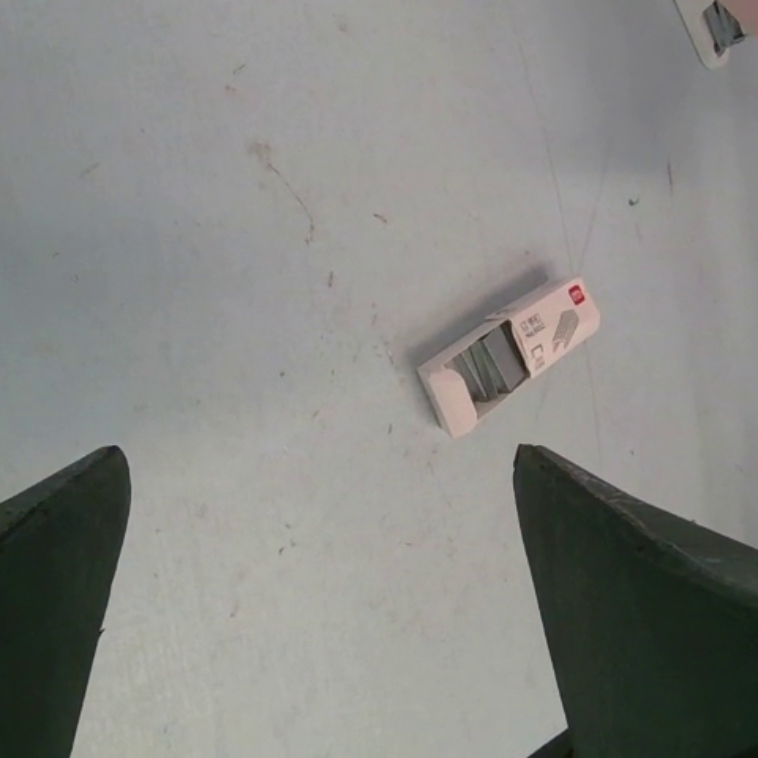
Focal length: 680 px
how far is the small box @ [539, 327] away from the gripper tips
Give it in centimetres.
Approx. 18 cm.

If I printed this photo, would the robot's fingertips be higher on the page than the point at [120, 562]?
Yes.

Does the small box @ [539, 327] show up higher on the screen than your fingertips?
Yes.

